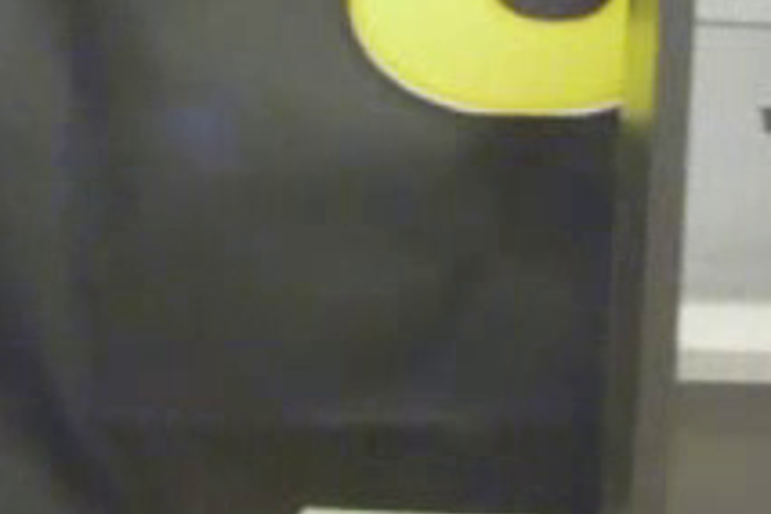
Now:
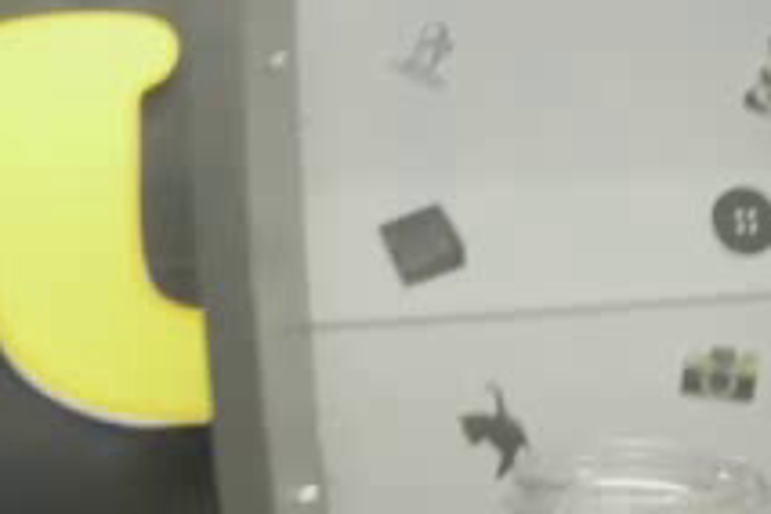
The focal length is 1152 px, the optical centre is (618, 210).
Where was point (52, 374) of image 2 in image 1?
[404, 66]
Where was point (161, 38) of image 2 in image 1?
out of view
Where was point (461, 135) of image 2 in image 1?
out of view
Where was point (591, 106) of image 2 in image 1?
out of view
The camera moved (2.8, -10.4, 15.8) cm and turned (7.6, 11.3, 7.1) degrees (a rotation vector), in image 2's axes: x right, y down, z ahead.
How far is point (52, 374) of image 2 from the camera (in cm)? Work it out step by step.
Same point in image 1: (404, 66)
Lens distortion: too large to triangulate
Depth ≈ 71.4 cm
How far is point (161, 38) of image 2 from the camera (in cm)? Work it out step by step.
Same point in image 1: out of view, so can't triangulate
Depth ≈ 77.3 cm
